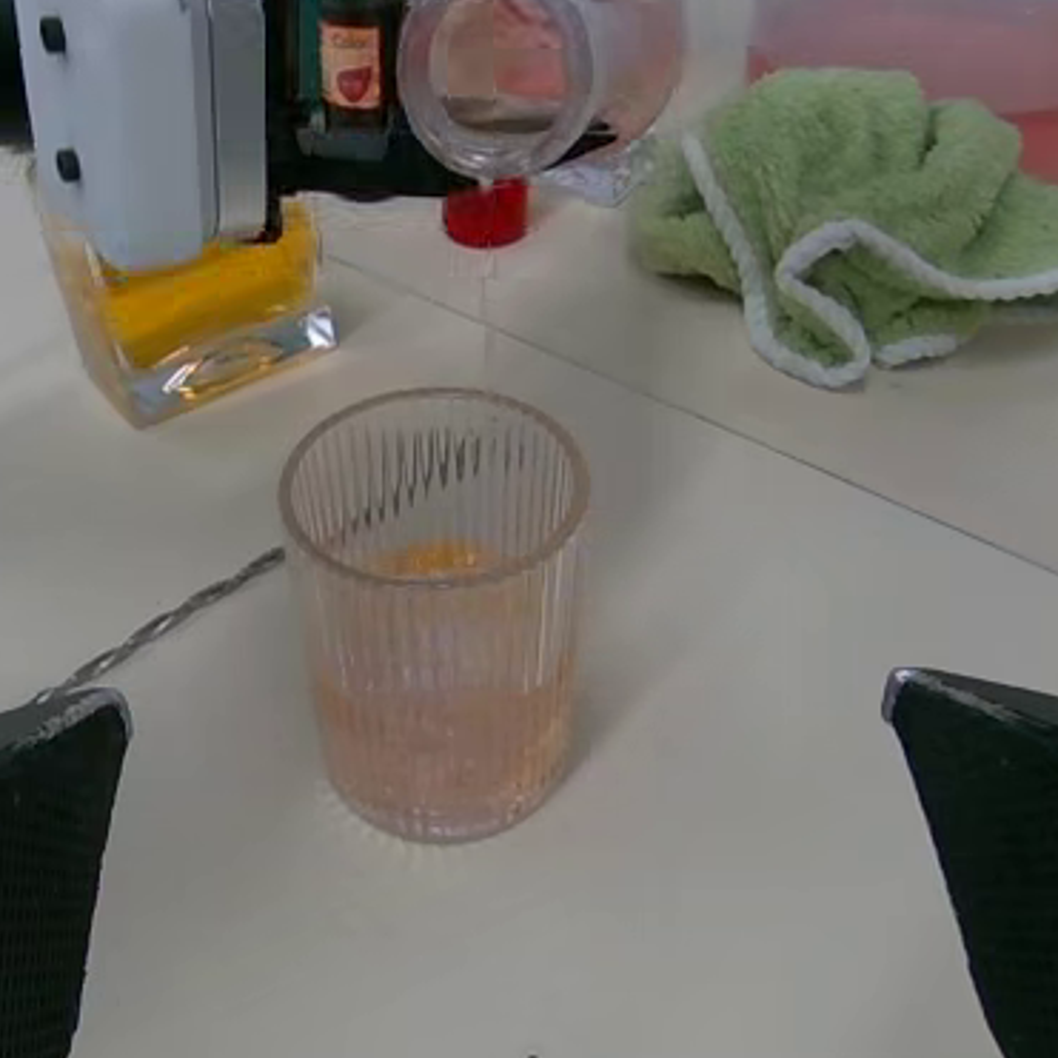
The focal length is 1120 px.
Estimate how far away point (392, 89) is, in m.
0.21
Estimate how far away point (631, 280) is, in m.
0.47
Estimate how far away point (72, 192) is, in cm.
20.7
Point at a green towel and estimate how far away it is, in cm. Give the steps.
Location: (856, 201)
Opposite edges: (790, 374), (968, 102)
Apparent span = sqrt((968 - 790)**2 + (374 - 102)**2) = 325 px
Physical span ~ 12.1 cm
Distance = focal length * physical span / apparent span = 1120 * 12.1 / 325 = 41.7 cm
